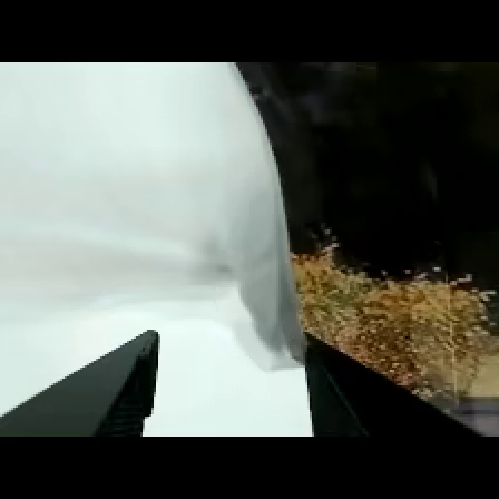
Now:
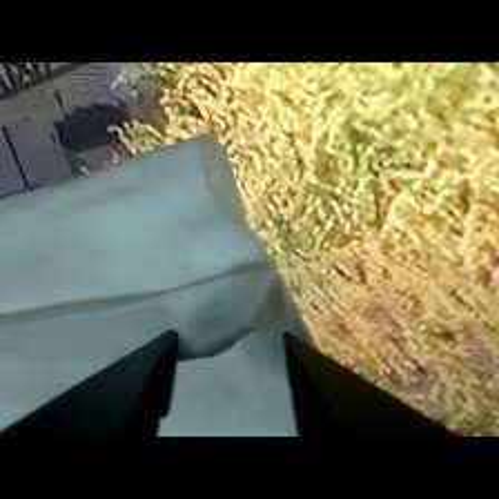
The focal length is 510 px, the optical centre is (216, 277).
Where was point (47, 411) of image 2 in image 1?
on the gripper
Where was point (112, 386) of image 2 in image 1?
on the gripper
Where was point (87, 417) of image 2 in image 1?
on the gripper
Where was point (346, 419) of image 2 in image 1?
on the gripper
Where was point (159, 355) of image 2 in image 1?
on the gripper
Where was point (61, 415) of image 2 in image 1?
on the gripper
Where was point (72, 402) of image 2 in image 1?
on the gripper
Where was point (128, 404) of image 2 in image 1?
on the gripper
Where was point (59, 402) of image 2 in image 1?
on the gripper
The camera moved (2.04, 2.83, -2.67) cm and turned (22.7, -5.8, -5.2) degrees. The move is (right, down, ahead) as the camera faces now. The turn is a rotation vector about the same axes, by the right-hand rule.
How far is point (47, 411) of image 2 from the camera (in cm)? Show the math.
Match in image 1: it moves with the camera, so can't triangulate
Depth ≈ 10.7 cm
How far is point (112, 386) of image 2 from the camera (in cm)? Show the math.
Match in image 1: it moves with the camera, so can't triangulate
Depth ≈ 11.9 cm
